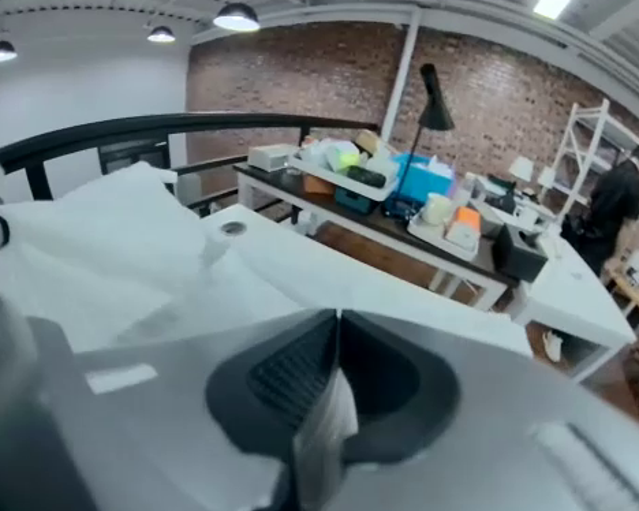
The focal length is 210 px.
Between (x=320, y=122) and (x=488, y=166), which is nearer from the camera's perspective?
(x=320, y=122)

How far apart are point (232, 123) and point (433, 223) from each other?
0.957m

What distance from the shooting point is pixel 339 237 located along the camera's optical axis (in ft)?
6.323

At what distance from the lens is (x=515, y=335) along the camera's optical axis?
0.322 metres

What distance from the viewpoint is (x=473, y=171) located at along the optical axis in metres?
1.940

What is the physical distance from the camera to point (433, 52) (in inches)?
56.91

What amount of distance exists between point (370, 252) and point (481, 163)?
5.807ft

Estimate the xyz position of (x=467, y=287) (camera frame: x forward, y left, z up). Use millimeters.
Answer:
(1619, -1314, -343)

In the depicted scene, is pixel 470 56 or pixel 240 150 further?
pixel 240 150

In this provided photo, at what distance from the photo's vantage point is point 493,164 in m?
1.771

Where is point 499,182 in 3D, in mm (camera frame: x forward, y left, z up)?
(1525, -1792, 648)

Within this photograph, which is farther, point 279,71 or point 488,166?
point 279,71

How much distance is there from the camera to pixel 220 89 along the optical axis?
3389mm

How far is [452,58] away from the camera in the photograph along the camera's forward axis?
1.375m

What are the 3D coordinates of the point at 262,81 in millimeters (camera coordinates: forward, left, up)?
(2806, 1100, 3024)

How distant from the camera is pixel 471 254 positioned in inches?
20.08

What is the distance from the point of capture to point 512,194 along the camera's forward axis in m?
1.331

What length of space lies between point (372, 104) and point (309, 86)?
1.088 meters

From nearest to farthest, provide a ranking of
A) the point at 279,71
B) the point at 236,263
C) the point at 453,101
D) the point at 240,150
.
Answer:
the point at 236,263, the point at 453,101, the point at 279,71, the point at 240,150

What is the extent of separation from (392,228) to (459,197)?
432mm

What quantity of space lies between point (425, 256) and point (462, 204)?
0.403m

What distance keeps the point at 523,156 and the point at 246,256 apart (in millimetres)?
2922

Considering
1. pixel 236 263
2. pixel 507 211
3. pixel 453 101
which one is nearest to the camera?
pixel 236 263
